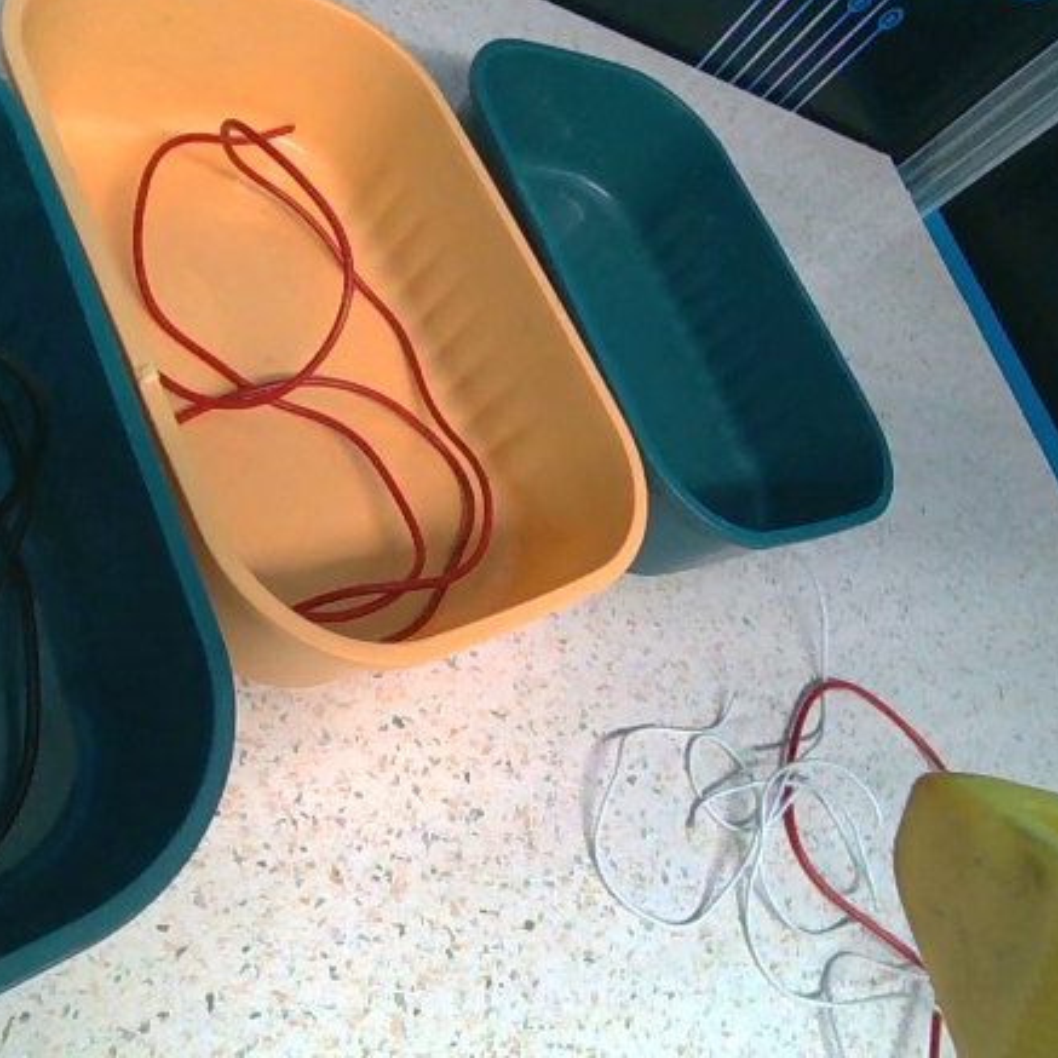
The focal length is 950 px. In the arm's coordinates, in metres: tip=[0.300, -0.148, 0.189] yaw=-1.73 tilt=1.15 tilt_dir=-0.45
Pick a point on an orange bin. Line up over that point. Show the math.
Orange bin: at (129, 54)
Spot straight below the gripper: (107, 946)
Offset right in the picture ~ -0.039 m (as if seen from straight overhead; perspective puts the point's pixel right of the landing spot)
Offset up in the picture ~ 0.280 m
Picture right, in the arm's axes = (cos(yaw), sin(yaw)) = (cos(-1.73), sin(-1.73)) = (-0.159, -0.987)
Picture up, in the arm's axes = (-sin(yaw), cos(yaw)) = (0.987, -0.159)
Move = offset right * picture right + offset up * picture up = -0.039 * (-0.159, -0.987) + 0.280 * (0.987, -0.159) = (0.283, -0.006) m
New position = tip + move = (0.300, -0.148) + (0.283, -0.006) = (0.583, -0.154) m
Length of the move = sqrt(0.283**2 + (-0.006)**2) = 0.283 m
Already lined up (within 0.02 m)? 0.283 >= 0.02, so no
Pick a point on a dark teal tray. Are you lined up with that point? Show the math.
Dark teal tray: at (759, 434)
Spot straight below the gripper: (107, 946)
Offset right in the picture ~ 0.282 m
Offset up in the picture ~ 0.249 m
Picture right, in the arm's axes = (cos(yaw), sin(yaw)) = (cos(-1.73), sin(-1.73)) = (-0.159, -0.987)
Picture up, in the arm's axes = (-sin(yaw), cos(yaw)) = (0.987, -0.159)
Move = offset right * picture right + offset up * picture up = 0.282 * (-0.159, -0.987) + 0.249 * (0.987, -0.159) = (0.201, -0.318) m
New position = tip + move = (0.300, -0.148) + (0.201, -0.318) = (0.501, -0.466) m
Length of the move = sqrt(0.201**2 + (-0.318)**2) = 0.376 m
Lined up (within 0.02 m)? 0.376 >= 0.02, so no
